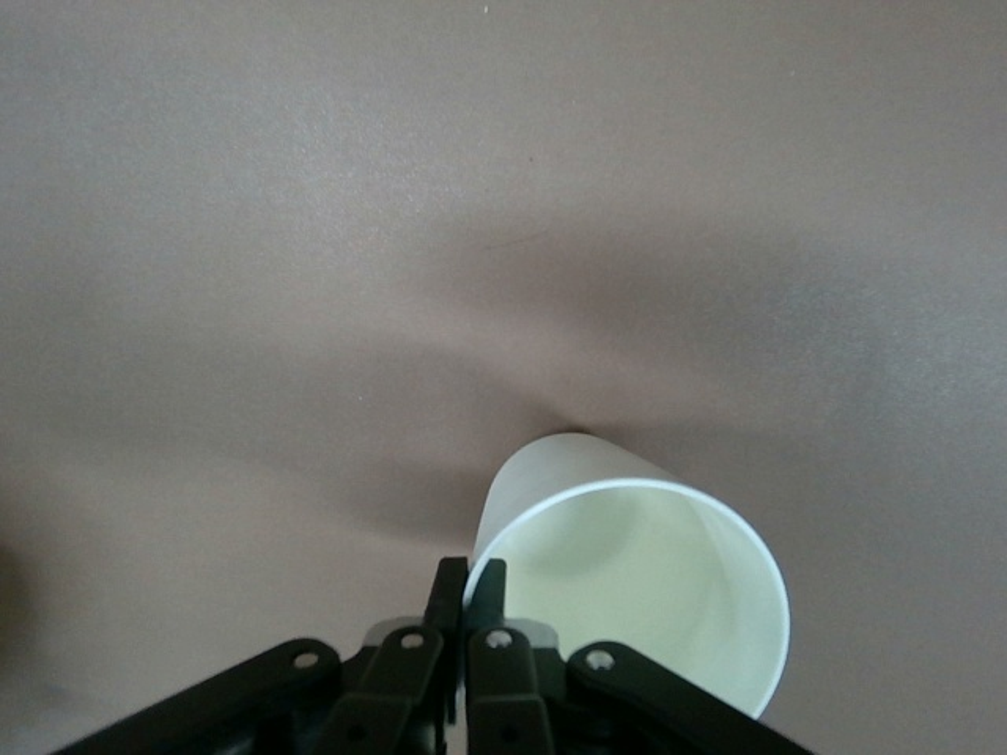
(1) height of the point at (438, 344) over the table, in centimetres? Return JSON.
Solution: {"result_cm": 0.0}
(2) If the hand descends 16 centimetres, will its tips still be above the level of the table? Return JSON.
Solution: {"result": false}
